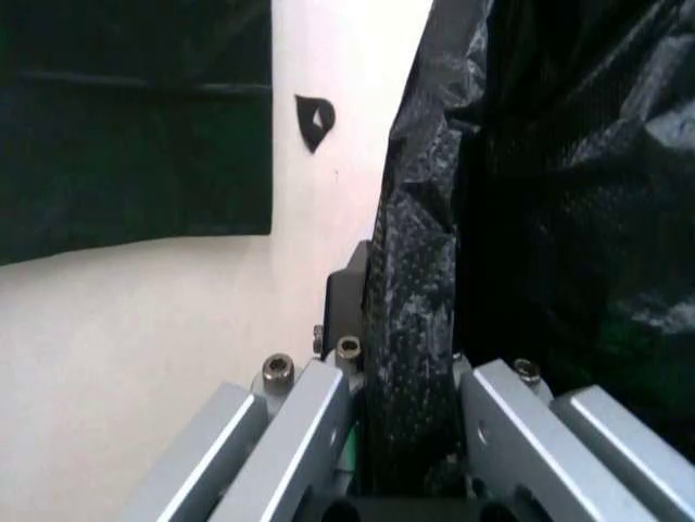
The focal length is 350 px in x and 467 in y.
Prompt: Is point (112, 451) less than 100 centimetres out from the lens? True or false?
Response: True

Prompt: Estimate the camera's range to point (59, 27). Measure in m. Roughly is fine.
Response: 0.26 metres

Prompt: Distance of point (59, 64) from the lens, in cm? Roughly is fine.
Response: 27 centimetres

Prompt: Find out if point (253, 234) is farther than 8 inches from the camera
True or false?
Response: True

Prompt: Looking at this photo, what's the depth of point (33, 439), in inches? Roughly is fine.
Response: 16 inches

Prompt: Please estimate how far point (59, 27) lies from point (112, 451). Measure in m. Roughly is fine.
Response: 0.38 metres

